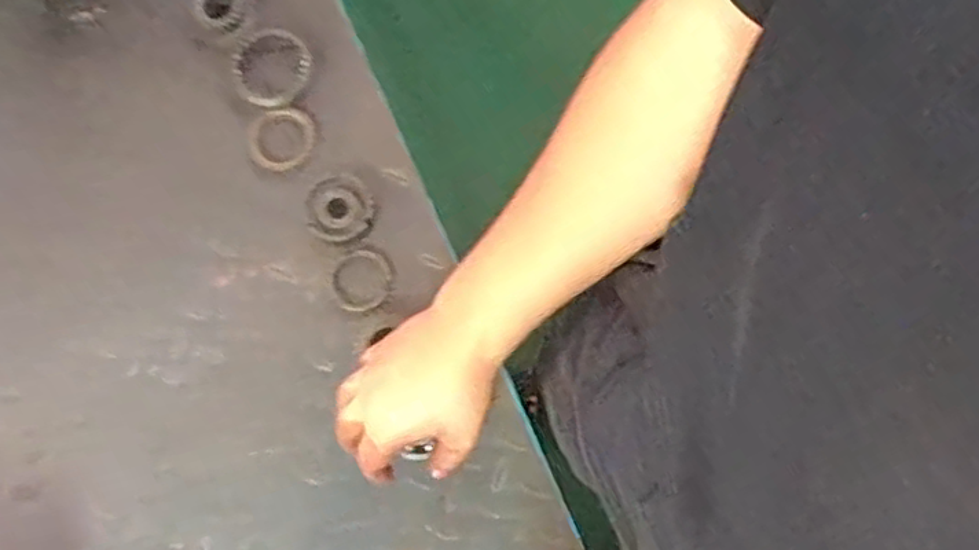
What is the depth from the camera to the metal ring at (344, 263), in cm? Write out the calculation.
Edge pixels: (362, 246), (362, 313)
Actual size across the view: about 5.4 cm
Apparent size = 313 - 246 = 67 px
Focal length: about 810 px
Distance = focal length * actual size / apparent size = 810 * 5.4 / 67 = 65.3 cm
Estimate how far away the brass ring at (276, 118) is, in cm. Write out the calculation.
Edge pixels: (247, 136), (317, 135)
Actual size across the view: about 5.9 cm
Apparent size = sqrt((317 - 247)^2 + (136 - 135)^2) = 70 px
Distance = focal length * actual size / apparent size = 810 * 5.9 / 70 = 68.3 cm
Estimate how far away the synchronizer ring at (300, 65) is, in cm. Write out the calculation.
Edge pixels: (232, 69), (313, 69)
Actual size across the view: about 6.9 cm
Apparent size = 313 - 232 = 81 px
Distance = focal length * actual size / apparent size = 810 * 6.9 / 81 = 69.0 cm
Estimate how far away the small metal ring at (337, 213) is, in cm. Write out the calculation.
Edge pixels: (306, 207), (376, 207)
Actual size across the view: about 5.8 cm
Apparent size = 376 - 306 = 70 px
Distance = focal length * actual size / apparent size = 810 * 5.8 / 70 = 67.1 cm
